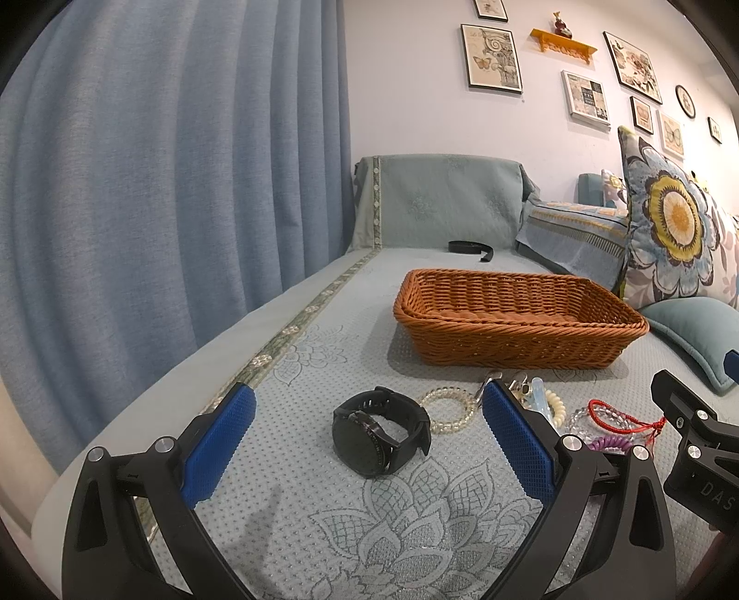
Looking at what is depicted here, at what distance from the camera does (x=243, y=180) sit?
0.60m

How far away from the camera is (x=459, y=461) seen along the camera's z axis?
16.7cm

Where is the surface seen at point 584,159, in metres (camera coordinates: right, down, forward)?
(1.198, -0.811, 1.082)

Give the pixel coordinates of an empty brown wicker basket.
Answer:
(517, 319)

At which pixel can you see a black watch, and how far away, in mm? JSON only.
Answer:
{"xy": [381, 432], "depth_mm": 157}

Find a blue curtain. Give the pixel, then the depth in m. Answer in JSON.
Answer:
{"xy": [162, 185], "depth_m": 0.351}

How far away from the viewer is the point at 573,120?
1.01 metres

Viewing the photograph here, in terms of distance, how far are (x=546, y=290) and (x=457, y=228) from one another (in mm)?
873

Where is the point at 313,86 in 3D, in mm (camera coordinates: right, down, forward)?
(-195, -768, 765)

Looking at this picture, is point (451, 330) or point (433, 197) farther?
point (433, 197)

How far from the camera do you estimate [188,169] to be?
0.42 meters

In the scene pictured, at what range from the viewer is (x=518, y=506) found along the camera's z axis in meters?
0.12

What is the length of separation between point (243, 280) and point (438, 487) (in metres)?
0.67

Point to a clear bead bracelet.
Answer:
(448, 409)

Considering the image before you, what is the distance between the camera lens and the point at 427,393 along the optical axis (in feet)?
0.77

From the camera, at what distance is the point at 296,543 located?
0.11m

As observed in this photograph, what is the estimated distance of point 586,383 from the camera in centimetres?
21.9

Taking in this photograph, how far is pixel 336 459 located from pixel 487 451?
10.8 centimetres

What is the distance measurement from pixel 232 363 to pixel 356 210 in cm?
108.5

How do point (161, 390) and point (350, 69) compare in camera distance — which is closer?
point (161, 390)

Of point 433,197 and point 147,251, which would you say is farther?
point 433,197
